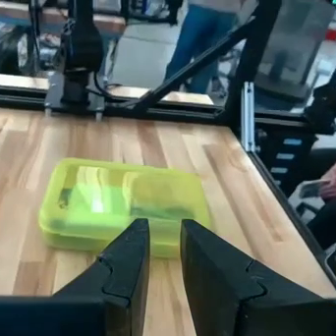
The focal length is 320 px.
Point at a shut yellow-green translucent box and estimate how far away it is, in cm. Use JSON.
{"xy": [123, 200], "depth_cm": 42.4}
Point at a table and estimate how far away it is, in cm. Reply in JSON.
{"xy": [242, 206], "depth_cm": 51.8}
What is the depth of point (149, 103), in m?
0.71
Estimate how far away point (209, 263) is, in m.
0.07
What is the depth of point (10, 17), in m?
1.47
